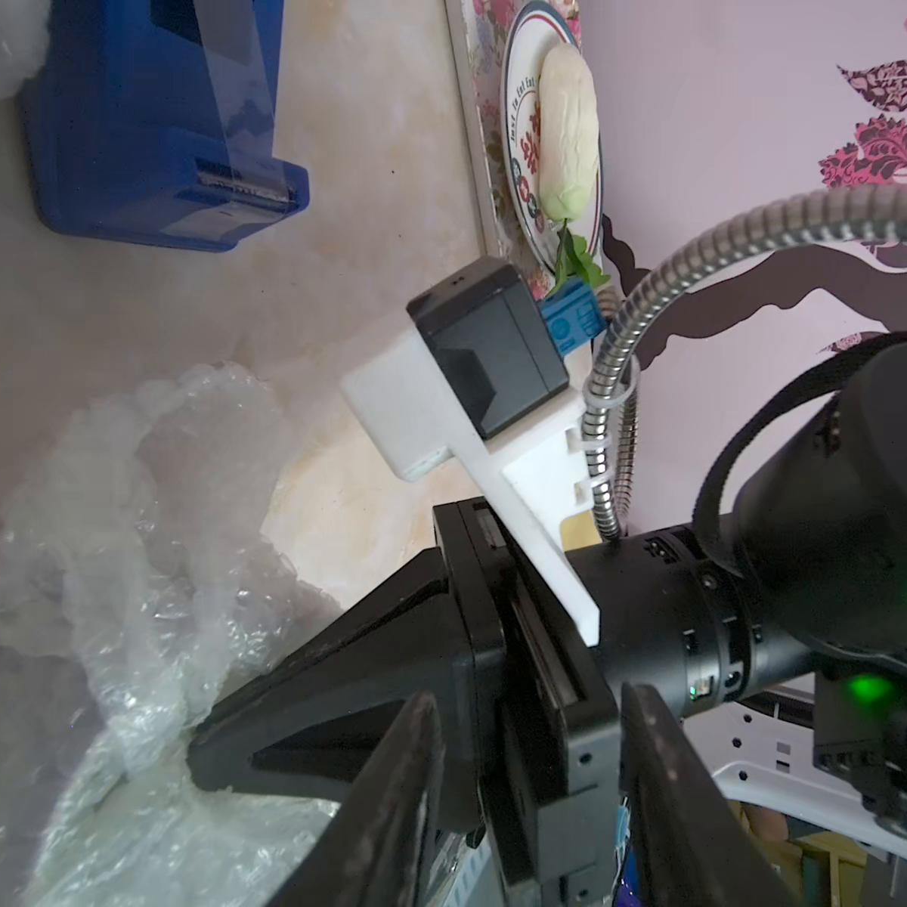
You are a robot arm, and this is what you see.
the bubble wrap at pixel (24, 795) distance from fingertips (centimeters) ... 11.2
